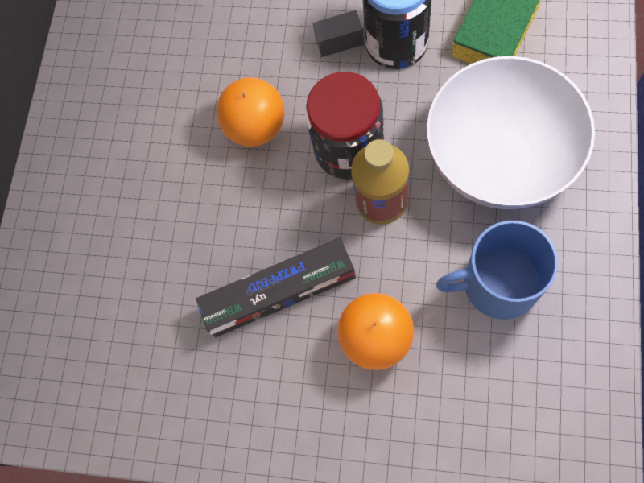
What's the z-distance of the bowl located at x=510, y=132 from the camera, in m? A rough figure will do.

0.89 m

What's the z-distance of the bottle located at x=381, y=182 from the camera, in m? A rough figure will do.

0.77 m

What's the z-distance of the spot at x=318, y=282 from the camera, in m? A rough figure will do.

0.82 m

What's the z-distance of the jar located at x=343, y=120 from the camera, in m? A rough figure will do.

0.79 m

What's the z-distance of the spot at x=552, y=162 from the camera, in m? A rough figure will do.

0.86 m

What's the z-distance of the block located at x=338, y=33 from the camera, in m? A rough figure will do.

0.92 m

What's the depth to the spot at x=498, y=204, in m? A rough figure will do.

0.79 m

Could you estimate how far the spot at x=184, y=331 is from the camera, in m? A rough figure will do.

0.86 m

